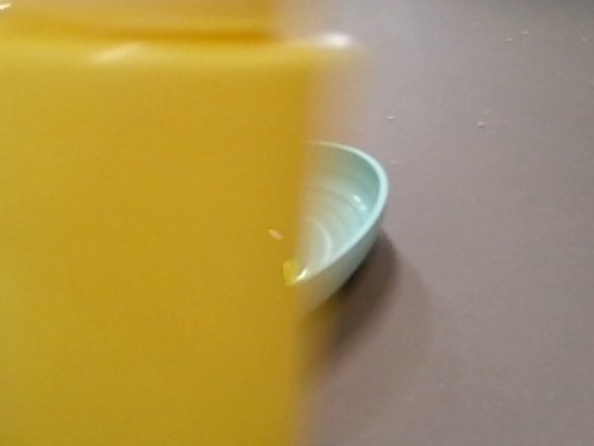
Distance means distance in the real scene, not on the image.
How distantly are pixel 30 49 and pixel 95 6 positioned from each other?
10 mm

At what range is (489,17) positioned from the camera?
67.7 centimetres

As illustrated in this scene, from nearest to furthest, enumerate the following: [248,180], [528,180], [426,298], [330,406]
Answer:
[248,180], [330,406], [426,298], [528,180]

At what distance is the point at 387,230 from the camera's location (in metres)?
0.324

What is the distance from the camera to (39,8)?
8.6 cm

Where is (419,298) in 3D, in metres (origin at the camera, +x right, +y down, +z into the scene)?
(0.044, 0.028, 0.267)

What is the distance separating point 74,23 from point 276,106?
27 mm

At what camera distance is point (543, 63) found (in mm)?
498

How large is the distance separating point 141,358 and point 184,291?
11 millimetres

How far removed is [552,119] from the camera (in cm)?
40.1

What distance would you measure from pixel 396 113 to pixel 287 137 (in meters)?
0.396

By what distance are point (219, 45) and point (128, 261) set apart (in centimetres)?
3.0

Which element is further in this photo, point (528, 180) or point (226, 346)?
point (528, 180)

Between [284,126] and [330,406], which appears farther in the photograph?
[330,406]

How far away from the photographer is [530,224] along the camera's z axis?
30.0 cm

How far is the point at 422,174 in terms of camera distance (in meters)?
0.373

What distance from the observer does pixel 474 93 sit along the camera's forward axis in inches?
18.77

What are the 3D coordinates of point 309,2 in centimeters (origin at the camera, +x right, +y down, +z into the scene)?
(1.8, -33.0, 107.9)

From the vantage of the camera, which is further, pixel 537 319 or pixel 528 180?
pixel 528 180

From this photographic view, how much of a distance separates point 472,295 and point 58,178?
7.93 inches

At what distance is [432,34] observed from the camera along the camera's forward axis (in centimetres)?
67.3

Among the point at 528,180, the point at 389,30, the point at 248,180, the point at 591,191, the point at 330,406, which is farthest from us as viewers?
the point at 389,30

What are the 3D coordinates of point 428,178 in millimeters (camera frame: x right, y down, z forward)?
(65, -22, 366)
